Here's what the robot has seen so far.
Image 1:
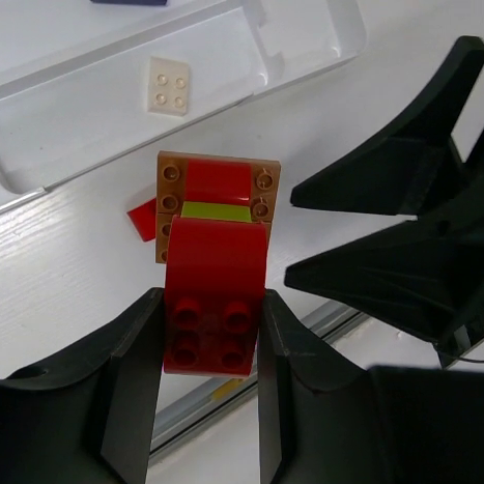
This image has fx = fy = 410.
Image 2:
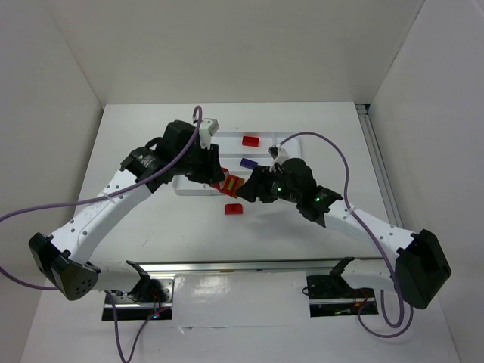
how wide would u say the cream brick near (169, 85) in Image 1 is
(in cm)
Best guess: 3.5 cm.

